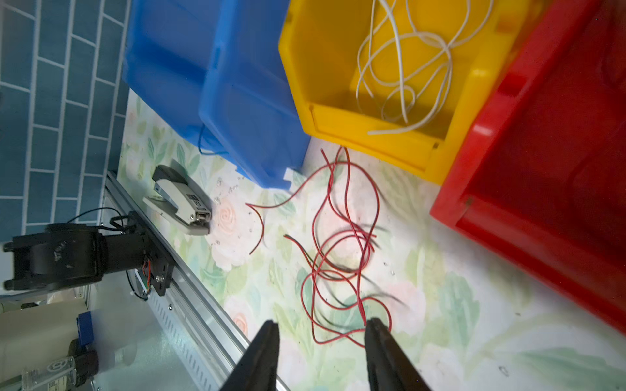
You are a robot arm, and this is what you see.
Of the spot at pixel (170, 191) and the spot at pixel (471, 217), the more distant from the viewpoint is the spot at pixel (170, 191).
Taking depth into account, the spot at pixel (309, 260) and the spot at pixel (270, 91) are 146 millimeters apart.
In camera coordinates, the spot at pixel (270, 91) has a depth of 152 millimeters.
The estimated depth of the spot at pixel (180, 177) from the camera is 356 millimeters.
